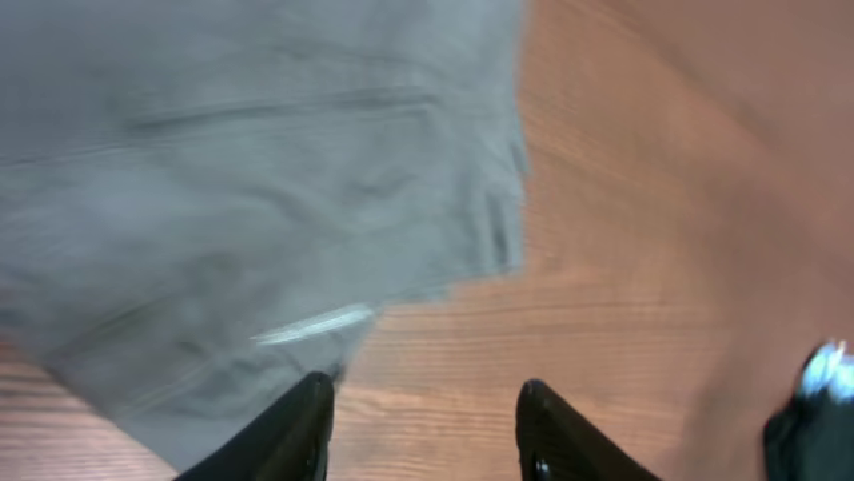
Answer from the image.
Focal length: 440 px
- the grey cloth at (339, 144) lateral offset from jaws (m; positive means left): 0.04
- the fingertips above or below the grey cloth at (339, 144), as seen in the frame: below
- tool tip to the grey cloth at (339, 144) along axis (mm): 128
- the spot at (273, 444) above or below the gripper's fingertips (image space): below
